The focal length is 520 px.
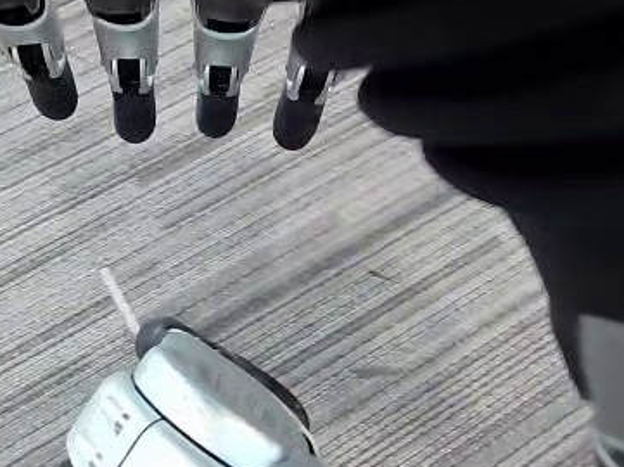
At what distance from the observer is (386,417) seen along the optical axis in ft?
1.76

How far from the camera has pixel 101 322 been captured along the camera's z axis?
0.51 metres

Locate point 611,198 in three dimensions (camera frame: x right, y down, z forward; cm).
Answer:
(4.9, -0.6, 9.5)

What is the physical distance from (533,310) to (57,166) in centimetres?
52.8

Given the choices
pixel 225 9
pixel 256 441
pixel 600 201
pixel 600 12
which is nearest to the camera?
pixel 600 12

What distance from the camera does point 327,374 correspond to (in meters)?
0.54

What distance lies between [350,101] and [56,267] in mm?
377

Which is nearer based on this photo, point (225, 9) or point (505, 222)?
point (225, 9)

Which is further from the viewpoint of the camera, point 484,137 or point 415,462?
point 415,462

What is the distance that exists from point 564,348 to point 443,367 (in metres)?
0.44

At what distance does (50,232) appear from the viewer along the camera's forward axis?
52.1cm

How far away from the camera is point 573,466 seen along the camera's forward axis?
55.8 centimetres

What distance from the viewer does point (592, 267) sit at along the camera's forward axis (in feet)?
0.36

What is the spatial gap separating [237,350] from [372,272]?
163 millimetres

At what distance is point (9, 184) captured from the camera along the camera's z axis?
0.53 m

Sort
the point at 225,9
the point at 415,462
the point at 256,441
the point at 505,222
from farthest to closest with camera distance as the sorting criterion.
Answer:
1. the point at 505,222
2. the point at 415,462
3. the point at 256,441
4. the point at 225,9

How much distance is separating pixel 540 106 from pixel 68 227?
52.9 centimetres

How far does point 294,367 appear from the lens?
53.2cm

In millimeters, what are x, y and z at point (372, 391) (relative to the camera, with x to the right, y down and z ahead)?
(57, 154, 540)

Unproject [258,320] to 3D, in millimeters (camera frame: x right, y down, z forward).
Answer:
(-56, 89, 538)

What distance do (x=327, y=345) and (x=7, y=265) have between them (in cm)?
33.9

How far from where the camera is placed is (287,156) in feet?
1.93

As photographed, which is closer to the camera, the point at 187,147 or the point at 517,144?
the point at 517,144
